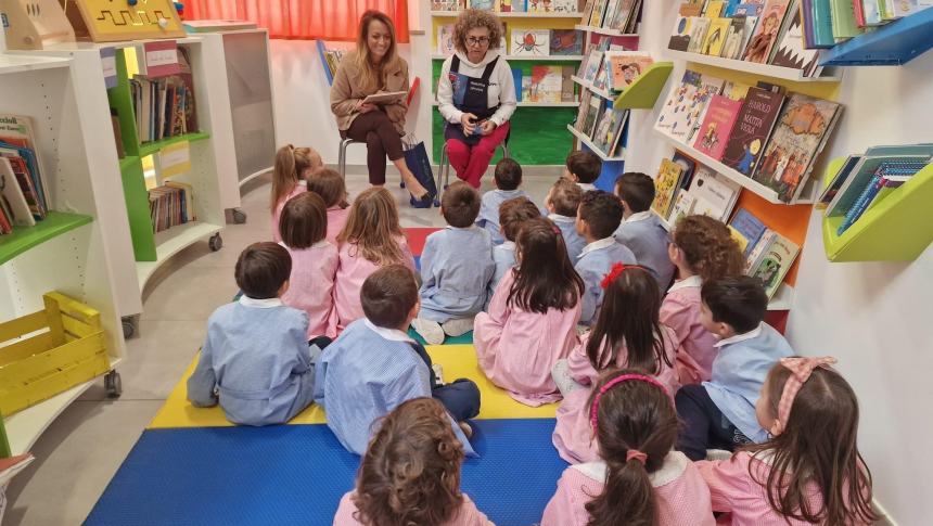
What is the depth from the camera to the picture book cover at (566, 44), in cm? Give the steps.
Edges: (549, 42), (583, 42)
True size parallel to the image plane ≈ 27.9 cm
Apparent size = 583 − 549 = 34 px
Focal length ≈ 660 px
Depth = focal length × true size ÷ apparent size = 660 × 27.9 ÷ 34 = 541.6 cm
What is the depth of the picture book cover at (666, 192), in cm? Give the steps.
Edges: (676, 161), (659, 216)
True size parallel to the image plane ≈ 30.5 cm
Apparent size = √((676 − 659)² + (216 − 161)²) = 58 px
Depth = focal length × true size ÷ apparent size = 660 × 30.5 ÷ 58 = 347.1 cm
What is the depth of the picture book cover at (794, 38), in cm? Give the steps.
Edges: (801, 0), (802, 76)
True size parallel to the image plane ≈ 27.2 cm
Apparent size = √((802 − 801)² + (76 − 0)²) = 76 px
Depth = focal length × true size ÷ apparent size = 660 × 27.2 ÷ 76 = 236.2 cm
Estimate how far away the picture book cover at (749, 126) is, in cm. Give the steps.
Edges: (771, 90), (737, 171)
True size parallel to the image plane ≈ 36.0 cm
Apparent size = √((771 − 737)² + (171 − 90)²) = 88 px
Depth = focal length × true size ÷ apparent size = 660 × 36.0 ÷ 88 = 270.0 cm
